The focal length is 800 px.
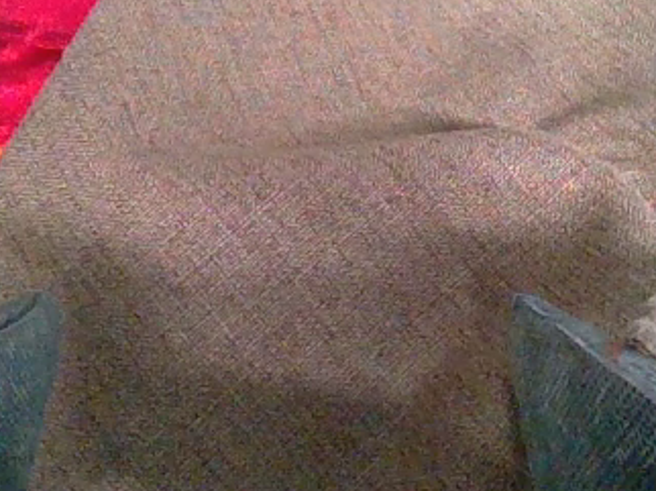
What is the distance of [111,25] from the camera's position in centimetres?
18.5

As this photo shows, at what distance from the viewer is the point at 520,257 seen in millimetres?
170

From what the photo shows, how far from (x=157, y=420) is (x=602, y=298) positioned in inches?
3.60

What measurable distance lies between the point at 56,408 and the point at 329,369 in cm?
5.5

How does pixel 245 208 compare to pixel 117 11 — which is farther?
pixel 117 11

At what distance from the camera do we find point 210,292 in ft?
0.528

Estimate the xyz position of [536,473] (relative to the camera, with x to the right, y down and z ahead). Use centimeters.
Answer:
(3.5, 3.9, 13.9)

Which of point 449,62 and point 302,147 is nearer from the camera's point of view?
point 302,147

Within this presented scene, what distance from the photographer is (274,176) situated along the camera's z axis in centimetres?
16.9

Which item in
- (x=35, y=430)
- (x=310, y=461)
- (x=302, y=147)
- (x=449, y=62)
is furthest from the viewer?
(x=449, y=62)

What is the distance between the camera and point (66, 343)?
0.159m

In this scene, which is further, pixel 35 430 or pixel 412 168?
pixel 412 168

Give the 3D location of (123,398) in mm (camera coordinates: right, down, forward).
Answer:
(-41, 30, 158)

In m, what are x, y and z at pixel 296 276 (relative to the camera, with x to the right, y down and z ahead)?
(-0.007, 0.006, 0.164)

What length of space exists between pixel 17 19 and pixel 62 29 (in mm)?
16

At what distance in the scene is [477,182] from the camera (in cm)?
17.4

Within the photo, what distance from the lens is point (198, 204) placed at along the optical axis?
6.44 inches

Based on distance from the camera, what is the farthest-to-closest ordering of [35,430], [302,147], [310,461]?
[302,147], [310,461], [35,430]

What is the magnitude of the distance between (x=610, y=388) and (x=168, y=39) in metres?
0.131

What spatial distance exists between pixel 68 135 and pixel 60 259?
28 mm

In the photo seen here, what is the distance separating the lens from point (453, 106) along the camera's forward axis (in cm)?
22.6

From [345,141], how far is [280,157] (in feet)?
0.071

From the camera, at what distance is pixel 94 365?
158 mm
